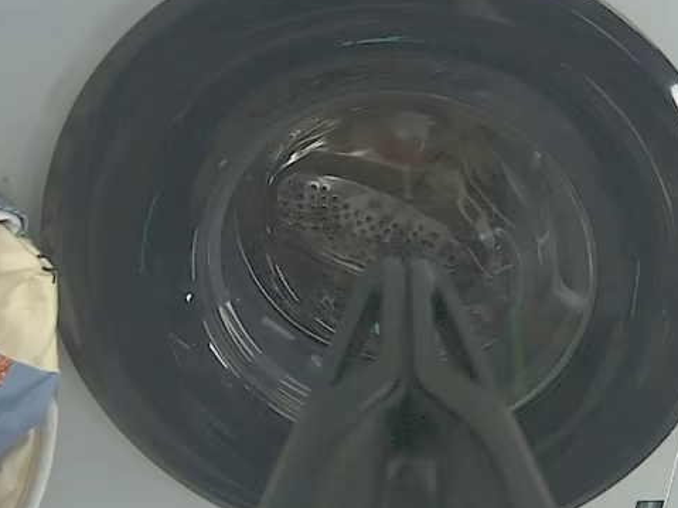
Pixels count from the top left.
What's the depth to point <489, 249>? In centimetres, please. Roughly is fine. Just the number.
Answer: 54
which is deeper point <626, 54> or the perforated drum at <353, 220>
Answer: perforated drum at <353, 220>
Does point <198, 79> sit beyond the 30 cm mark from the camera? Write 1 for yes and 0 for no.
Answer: 1
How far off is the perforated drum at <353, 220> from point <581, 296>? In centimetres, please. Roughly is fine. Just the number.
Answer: 19
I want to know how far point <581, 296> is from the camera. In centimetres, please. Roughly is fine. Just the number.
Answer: 53
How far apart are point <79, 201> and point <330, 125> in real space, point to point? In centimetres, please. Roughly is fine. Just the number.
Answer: 18
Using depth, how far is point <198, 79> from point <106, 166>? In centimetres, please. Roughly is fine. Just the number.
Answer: 9
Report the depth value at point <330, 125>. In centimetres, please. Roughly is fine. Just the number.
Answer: 50
